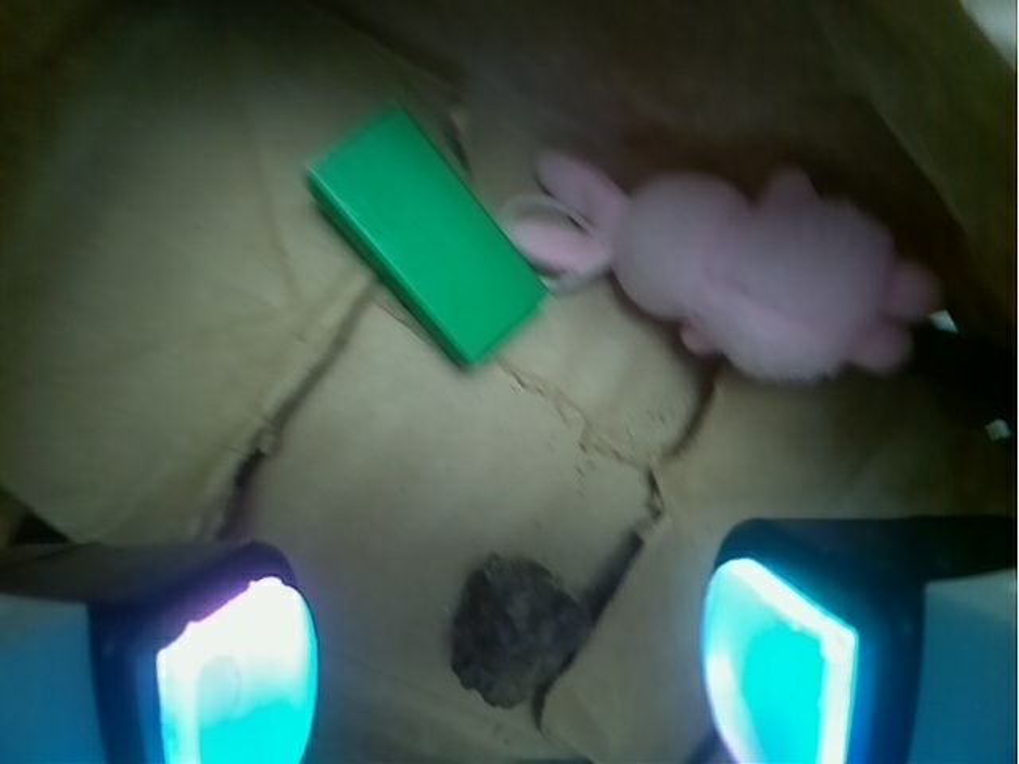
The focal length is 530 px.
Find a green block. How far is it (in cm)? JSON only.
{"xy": [384, 183], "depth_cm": 13.5}
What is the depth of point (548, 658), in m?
0.127
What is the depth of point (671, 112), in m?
0.132
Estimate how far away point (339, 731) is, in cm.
13.4
